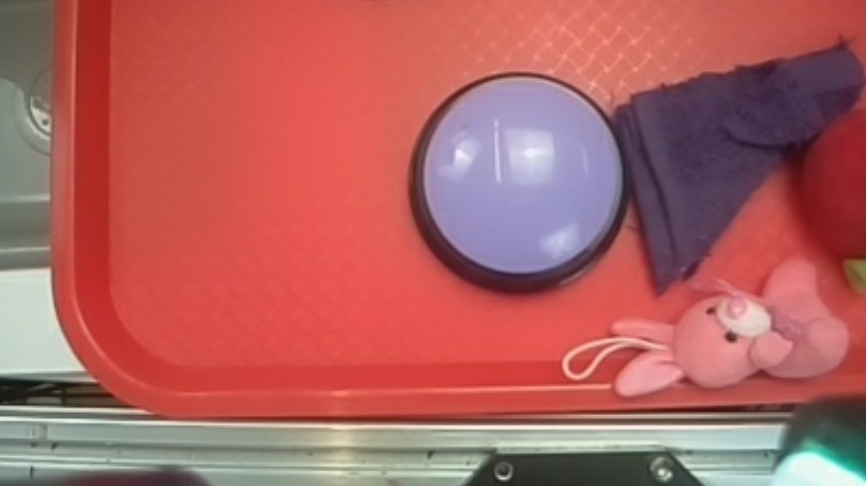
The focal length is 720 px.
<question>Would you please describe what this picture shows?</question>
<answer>A round lavender button with a black rim, a folded dark purple cloth, a pink plush bunny with a white loop, and part of a red object sit on a red tray.</answer>
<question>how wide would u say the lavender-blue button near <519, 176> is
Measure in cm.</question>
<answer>8.0</answer>
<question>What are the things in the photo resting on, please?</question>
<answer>A red plastic tray</answer>
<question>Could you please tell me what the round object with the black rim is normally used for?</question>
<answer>Being pressed, like a button</answer>
